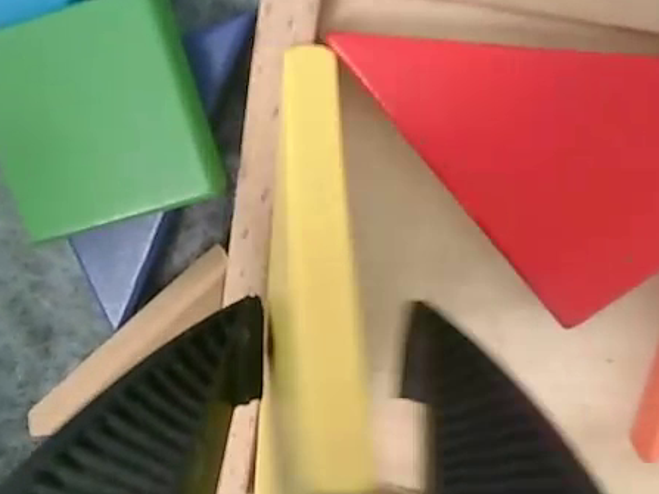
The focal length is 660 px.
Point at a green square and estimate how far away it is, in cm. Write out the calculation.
Pixel: (87, 111)
Endpoints: (56, 13), (124, 218)
Size in pixels = sqrt((124 - 56)^2 + (218 - 13)^2) = 216 px
Actual size: about 3.4 cm
Distance from the camera = focal length * actual size / size in pixels = 660 * 3.4 / 216 = 10.4 cm
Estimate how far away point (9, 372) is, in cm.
14.3
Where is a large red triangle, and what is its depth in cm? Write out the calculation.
Pixel: (599, 164)
Endpoints: (536, 293), (555, 50)
Size in pixels = sqrt((555 - 536)^2 + (293 - 50)^2) = 244 px
Actual size: about 4.1 cm
Distance from the camera = focal length * actual size / size in pixels = 660 * 4.1 / 244 = 11.1 cm
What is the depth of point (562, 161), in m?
0.111
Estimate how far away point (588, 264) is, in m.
0.115
